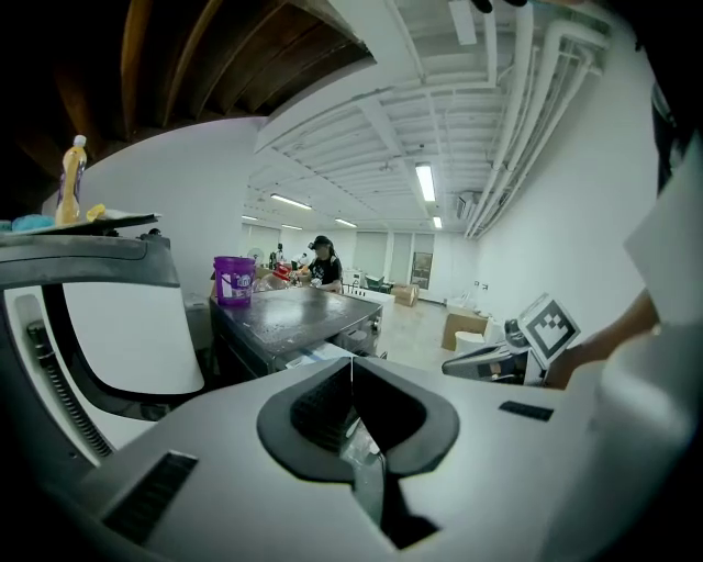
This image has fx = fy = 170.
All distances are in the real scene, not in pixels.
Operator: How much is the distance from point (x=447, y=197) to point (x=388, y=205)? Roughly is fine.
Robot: 1.6 m.
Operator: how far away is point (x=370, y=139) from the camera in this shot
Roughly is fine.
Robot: 1.8 m.
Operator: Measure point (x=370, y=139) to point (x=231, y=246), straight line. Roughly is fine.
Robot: 2.1 m.
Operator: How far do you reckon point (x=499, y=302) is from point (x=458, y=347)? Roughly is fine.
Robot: 1.1 m.
